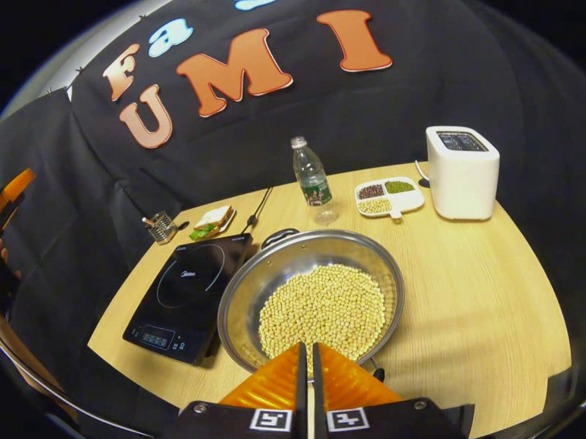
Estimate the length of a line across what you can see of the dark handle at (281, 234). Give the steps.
Actual size ≈ 6.7 cm
Edges: (262, 244), (294, 229)
Size in the image = sqrt((294 - 262)^2 + (244 - 229)^2) = 35 px
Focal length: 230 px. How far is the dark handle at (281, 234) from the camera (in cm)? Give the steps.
Depth = focal length * actual size / size in the image = 230 * 6.7 / 35 = 44.0 cm
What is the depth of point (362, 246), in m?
0.342
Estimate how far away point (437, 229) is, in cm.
41.2
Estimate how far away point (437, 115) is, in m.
0.572
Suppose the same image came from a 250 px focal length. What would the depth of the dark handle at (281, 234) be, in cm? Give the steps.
Depth = focal length * actual size / size in the image = 250 * 6.7 / 35 = 47.9 cm
